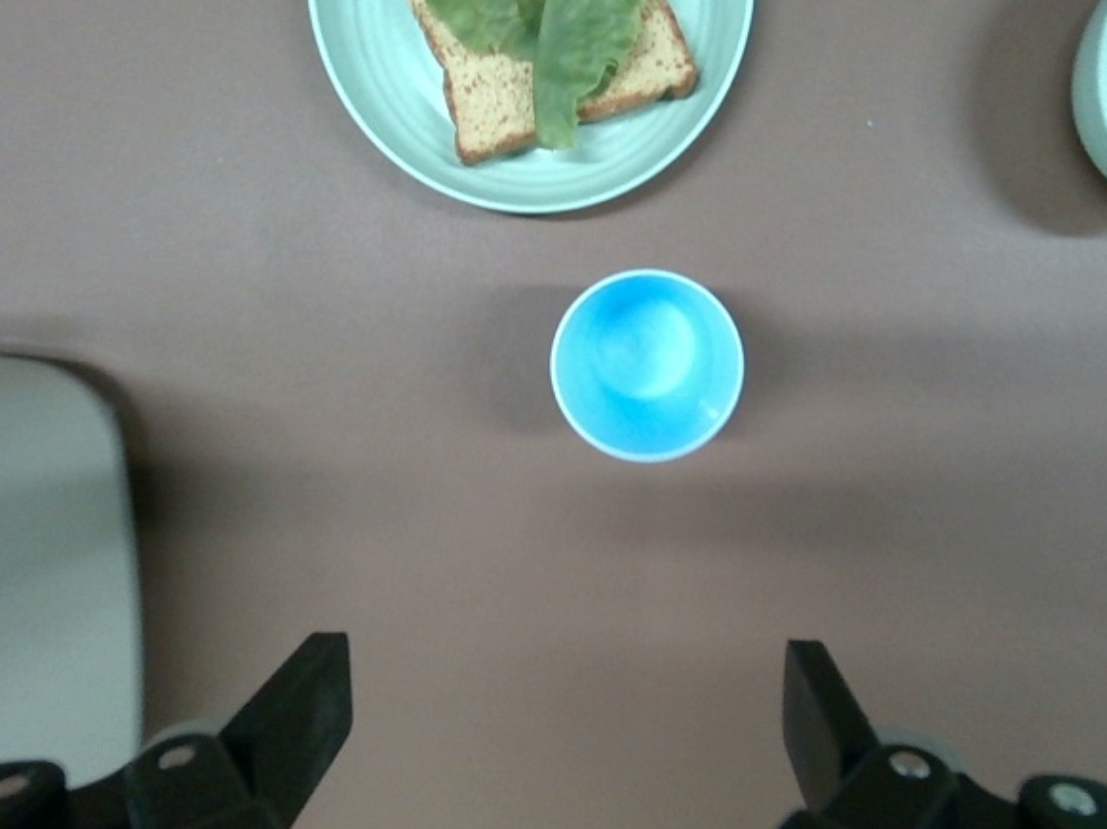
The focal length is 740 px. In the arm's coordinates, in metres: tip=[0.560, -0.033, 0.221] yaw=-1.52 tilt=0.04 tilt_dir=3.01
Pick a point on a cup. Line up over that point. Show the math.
Cup: pixel (649, 352)
Where the gripper would land: (598, 462)
Offset right in the image ≈ 0.027 m
Offset up in the image ≈ 0.057 m
Image right, in the arm's axes = (cos(yaw), sin(yaw)) = (cos(-1.52), sin(-1.52)) = (0.051, -0.999)
Image up, in the arm's axes = (-sin(yaw), cos(yaw)) = (0.999, 0.051)
Move = offset right * image right + offset up * image up = 0.027 * (0.051, -0.999) + 0.057 * (0.999, 0.051) = (0.058, -0.024) m
Target = tip + move = (0.560, -0.033) + (0.058, -0.024) = (0.618, -0.057) m
Distance to move = sqrt(0.058^2 + (-0.024)^2) = 0.063 m
Already lined up (within 0.02 m)? 0.063 >= 0.02, so no
